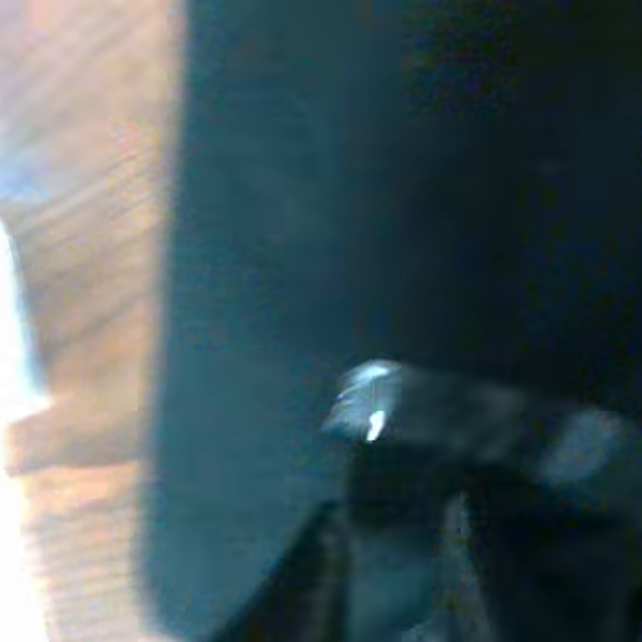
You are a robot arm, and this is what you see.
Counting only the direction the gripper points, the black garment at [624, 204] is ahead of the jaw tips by 0.025 meters.
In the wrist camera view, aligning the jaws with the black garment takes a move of 0.037 meters to the right and 0.049 meters up.
